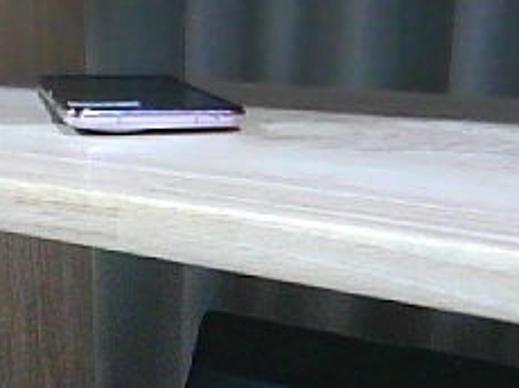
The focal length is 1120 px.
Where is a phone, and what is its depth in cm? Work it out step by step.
Pixel: (91, 102)
Edge pixels: (46, 103), (238, 103)
Apparent size = 238 − 46 = 192 px
Actual size ≈ 8.5 cm
Depth = focal length × actual size / apparent size = 1120 × 8.5 / 192 = 49.6 cm
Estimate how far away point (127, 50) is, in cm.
74.5
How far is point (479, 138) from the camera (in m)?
0.45
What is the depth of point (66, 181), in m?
0.36
